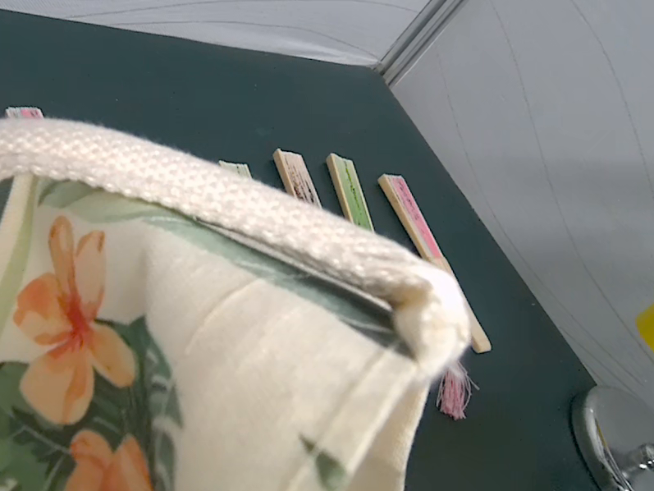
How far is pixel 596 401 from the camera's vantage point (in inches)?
25.97

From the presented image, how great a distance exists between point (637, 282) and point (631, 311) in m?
0.032

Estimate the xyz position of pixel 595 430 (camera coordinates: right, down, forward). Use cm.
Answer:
(25.2, 17.1, 63.0)

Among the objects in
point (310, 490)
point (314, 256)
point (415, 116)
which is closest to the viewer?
point (310, 490)

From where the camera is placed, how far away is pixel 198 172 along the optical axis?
0.318 feet

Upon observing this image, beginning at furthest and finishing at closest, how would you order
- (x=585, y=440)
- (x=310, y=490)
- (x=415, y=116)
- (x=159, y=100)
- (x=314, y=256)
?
(x=415, y=116) > (x=585, y=440) > (x=159, y=100) > (x=314, y=256) > (x=310, y=490)

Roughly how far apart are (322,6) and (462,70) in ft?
0.755

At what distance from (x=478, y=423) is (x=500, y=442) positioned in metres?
0.027

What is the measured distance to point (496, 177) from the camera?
819 mm

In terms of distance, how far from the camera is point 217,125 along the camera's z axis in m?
0.564

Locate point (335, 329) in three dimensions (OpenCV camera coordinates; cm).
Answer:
(0.0, 1.2, 8.6)

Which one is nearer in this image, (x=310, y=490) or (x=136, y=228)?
(x=310, y=490)

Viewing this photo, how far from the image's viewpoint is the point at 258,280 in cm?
9.1

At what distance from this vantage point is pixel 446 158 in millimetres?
864

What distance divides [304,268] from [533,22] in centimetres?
77.7

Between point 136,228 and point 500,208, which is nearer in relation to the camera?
point 136,228

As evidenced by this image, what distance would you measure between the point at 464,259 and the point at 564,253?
138mm

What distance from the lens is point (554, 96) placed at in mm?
769

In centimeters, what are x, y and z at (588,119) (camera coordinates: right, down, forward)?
(29.4, -14.0, 74.7)

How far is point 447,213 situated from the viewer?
29.59 inches

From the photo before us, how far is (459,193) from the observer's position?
0.798 metres

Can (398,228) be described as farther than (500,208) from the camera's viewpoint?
No

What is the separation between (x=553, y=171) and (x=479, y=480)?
40.3 cm
